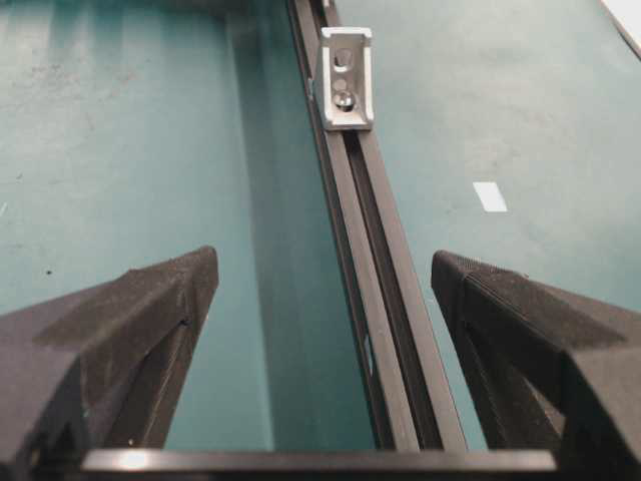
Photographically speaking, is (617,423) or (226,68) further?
(226,68)

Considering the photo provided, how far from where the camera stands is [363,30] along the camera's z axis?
0.763 feet

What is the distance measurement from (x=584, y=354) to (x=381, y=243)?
0.369ft

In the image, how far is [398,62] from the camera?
33.8 cm

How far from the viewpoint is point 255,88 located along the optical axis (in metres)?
0.30

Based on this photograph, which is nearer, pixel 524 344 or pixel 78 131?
pixel 524 344

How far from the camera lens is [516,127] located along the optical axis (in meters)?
0.31

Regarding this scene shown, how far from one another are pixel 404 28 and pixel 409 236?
6.22 inches

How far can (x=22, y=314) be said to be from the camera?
10.5 centimetres

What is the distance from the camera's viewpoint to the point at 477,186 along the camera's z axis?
28.1 cm

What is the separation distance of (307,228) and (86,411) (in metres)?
0.17

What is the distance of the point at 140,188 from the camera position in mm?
254

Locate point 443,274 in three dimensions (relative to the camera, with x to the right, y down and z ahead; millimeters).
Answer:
(33, 9, 157)

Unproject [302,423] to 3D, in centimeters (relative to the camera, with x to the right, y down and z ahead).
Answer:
(-0.2, 5.8, 19.7)

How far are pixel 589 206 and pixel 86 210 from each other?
0.21 metres

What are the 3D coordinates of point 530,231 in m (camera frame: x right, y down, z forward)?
(0.092, -0.002, 0.266)

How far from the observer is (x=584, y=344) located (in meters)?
0.10

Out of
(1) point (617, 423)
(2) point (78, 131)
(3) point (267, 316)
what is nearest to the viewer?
(1) point (617, 423)

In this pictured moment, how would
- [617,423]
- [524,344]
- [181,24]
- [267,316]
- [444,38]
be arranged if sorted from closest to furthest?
[617,423] → [524,344] → [267,316] → [181,24] → [444,38]

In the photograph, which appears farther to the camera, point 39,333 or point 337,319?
point 337,319

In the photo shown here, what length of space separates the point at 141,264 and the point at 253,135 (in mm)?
84

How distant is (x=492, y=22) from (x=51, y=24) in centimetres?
24.6

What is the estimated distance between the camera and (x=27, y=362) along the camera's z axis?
9.0 centimetres
